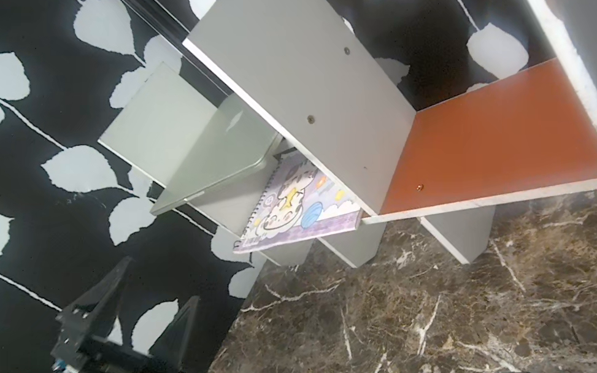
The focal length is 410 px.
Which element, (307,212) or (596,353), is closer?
(596,353)

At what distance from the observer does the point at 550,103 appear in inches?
12.96

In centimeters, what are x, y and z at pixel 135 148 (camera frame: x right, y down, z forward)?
(-22.2, -4.9, 65.0)

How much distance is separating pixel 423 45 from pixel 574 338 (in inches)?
17.29

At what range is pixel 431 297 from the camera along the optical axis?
0.475 metres

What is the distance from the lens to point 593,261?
1.122ft

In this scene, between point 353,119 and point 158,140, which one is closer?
point 353,119

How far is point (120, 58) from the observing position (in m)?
0.854

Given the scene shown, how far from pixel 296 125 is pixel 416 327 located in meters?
0.261

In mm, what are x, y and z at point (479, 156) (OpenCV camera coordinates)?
(173, -26, 367)

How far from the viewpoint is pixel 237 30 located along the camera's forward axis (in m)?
0.387

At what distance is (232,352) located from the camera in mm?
771

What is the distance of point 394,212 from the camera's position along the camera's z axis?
1.384 feet

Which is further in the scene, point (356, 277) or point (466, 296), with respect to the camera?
point (356, 277)

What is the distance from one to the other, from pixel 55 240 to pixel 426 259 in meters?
0.608

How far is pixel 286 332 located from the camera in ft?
2.214

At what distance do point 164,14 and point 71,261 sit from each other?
1.498ft
